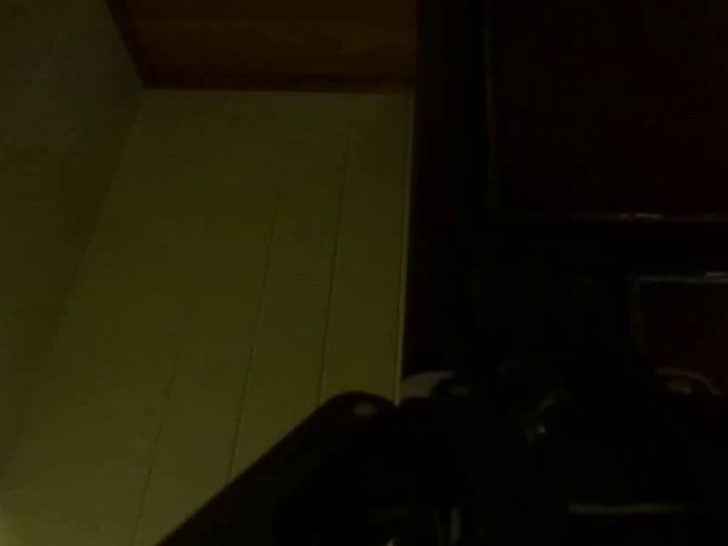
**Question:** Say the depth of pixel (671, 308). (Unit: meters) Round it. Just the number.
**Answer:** 0.17

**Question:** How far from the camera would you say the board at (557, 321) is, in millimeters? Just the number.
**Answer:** 172

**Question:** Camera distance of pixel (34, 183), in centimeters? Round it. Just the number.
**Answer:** 76

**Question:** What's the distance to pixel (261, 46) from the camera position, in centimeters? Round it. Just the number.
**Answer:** 95

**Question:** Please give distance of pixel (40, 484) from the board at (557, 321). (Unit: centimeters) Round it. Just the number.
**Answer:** 71

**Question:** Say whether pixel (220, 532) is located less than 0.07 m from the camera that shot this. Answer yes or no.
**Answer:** no

